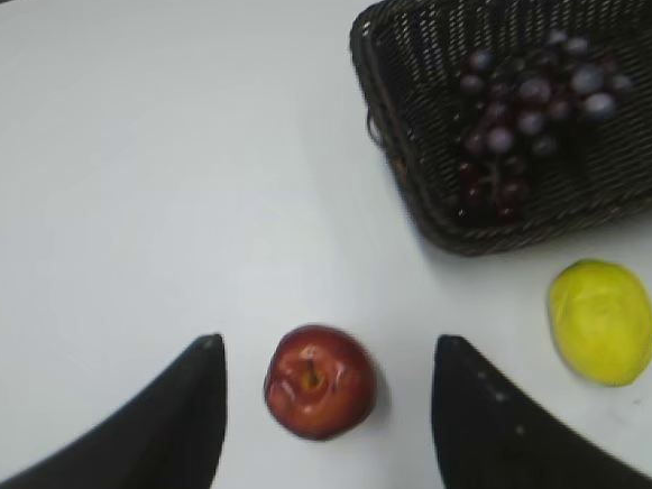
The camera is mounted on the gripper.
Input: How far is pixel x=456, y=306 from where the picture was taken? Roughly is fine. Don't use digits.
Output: Forty centimetres.
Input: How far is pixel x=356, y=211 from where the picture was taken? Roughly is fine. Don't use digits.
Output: Forty-two centimetres.
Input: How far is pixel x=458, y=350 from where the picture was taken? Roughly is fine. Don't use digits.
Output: Eleven centimetres.
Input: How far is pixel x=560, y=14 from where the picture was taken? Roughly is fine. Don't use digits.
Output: Forty-four centimetres.
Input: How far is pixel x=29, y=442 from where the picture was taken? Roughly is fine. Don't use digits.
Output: Forty-one centimetres.
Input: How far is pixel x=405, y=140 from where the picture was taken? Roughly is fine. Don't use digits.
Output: Thirty-five centimetres.
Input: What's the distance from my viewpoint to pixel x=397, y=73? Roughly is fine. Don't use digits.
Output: Forty-two centimetres.
